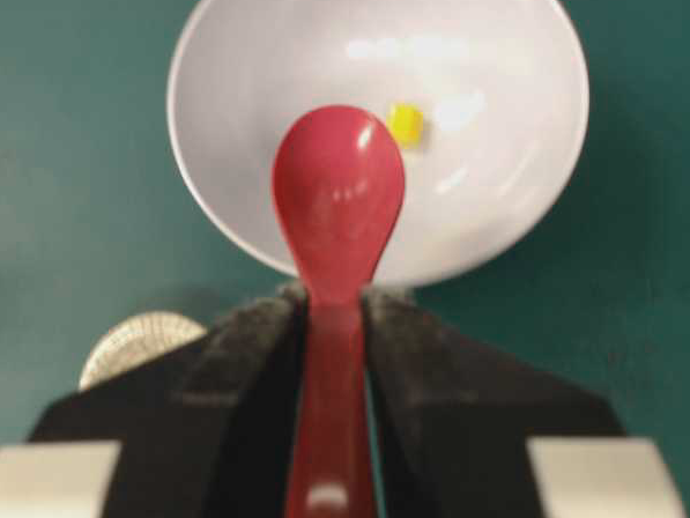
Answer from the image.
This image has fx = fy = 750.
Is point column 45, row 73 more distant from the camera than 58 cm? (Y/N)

N

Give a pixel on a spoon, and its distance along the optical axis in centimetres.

column 338, row 201, 16 cm

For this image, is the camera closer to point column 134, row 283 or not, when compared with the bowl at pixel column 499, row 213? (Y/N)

N

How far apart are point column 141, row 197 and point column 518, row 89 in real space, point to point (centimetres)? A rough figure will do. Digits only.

17

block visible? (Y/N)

Y

